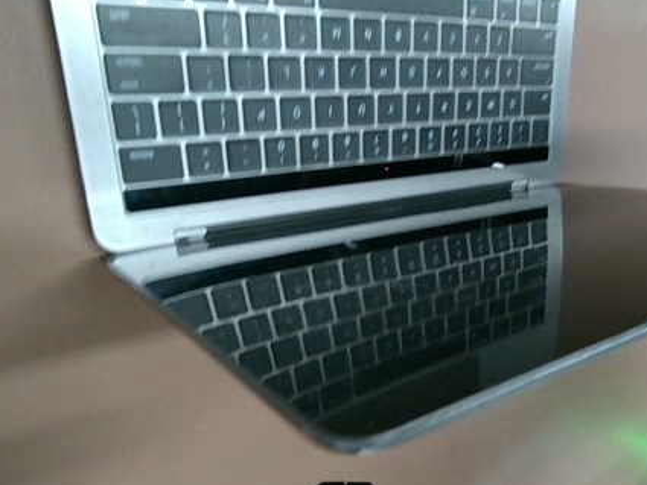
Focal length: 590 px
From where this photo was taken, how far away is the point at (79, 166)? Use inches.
10.3 in.

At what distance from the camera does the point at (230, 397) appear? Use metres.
0.320 m.

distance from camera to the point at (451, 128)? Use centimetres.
35.1 cm.

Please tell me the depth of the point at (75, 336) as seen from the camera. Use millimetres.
273 mm.

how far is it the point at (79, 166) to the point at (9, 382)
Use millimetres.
98 mm.

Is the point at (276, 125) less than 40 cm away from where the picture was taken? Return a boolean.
True

